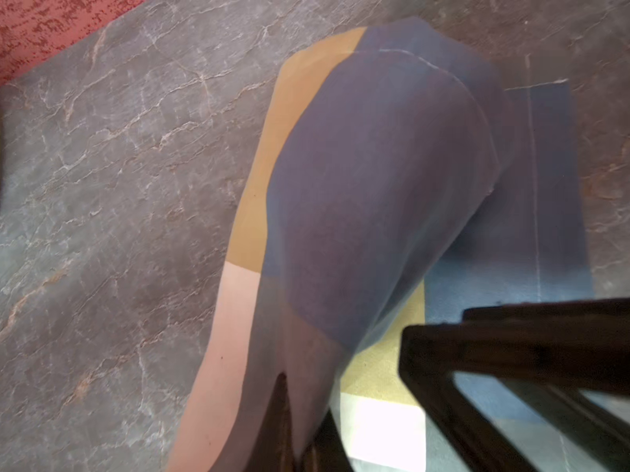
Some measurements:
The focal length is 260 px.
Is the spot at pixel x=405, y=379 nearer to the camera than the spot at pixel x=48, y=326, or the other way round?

The spot at pixel x=405, y=379.

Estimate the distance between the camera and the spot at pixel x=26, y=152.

Roughly 27.3 cm.

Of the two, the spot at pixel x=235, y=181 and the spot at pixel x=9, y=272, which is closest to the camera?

The spot at pixel x=235, y=181.

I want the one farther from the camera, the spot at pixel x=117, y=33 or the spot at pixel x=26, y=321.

The spot at pixel x=117, y=33.

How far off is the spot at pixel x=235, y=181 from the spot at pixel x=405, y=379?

Roughly 17.7 cm.

